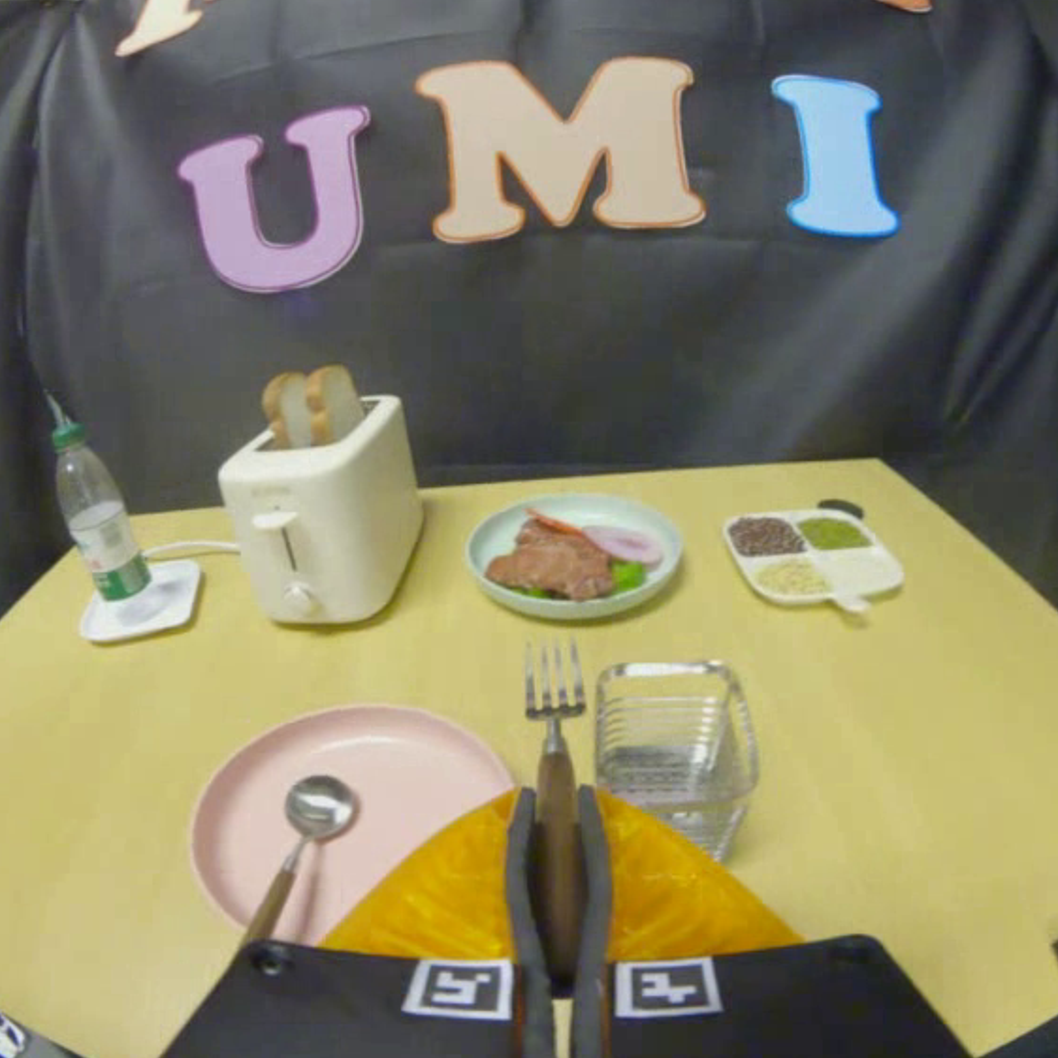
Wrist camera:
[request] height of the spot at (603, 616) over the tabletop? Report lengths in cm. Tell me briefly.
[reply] It's 0.0 cm up.
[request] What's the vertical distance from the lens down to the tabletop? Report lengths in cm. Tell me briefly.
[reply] The camera is at 33.4 cm.
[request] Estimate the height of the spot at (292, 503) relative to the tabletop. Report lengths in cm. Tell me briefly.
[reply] It's 14.3 cm up.
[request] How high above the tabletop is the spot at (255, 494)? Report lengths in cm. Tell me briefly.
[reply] It's 15.5 cm up.
